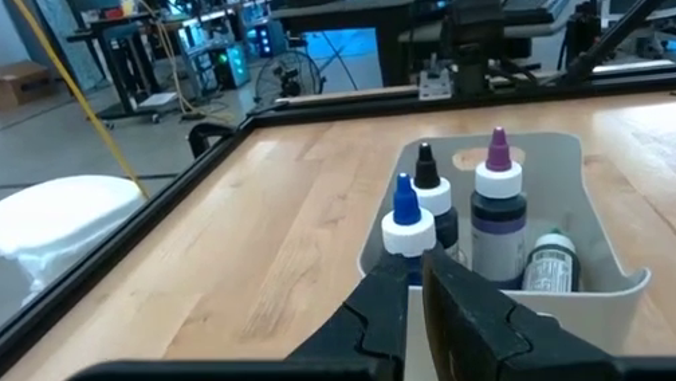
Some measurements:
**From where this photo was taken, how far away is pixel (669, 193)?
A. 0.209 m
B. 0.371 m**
B. 0.371 m

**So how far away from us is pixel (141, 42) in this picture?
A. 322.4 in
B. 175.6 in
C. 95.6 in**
B. 175.6 in

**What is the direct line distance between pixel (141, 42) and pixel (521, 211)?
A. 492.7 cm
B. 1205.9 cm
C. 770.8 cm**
A. 492.7 cm

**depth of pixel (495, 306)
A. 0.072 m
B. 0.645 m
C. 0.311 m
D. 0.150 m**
A. 0.072 m

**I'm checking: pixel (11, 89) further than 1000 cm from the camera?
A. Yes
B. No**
B. No

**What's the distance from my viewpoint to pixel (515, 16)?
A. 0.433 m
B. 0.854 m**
B. 0.854 m

